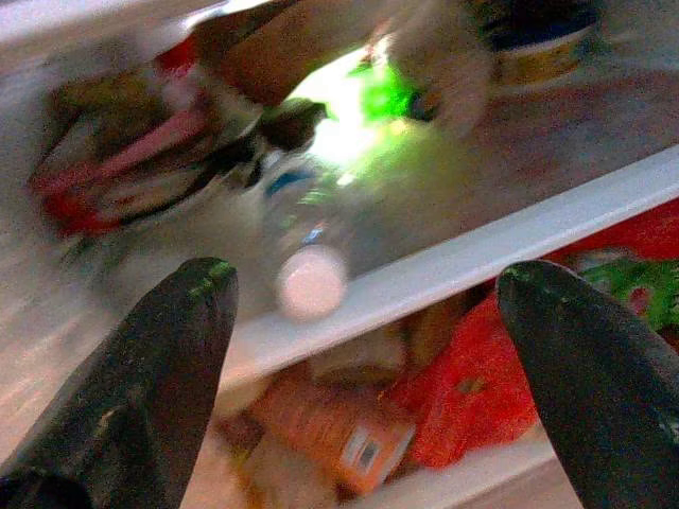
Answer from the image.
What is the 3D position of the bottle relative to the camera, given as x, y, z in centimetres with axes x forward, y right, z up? (22.8, -2.1, 1.9)
